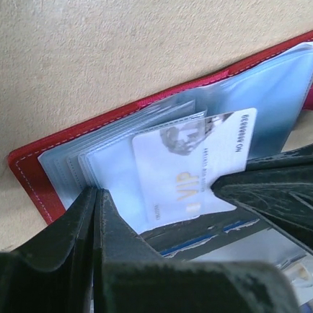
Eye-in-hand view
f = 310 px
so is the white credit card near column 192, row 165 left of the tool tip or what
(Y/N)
N
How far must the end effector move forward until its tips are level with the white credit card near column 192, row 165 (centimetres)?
Approximately 1.3cm.
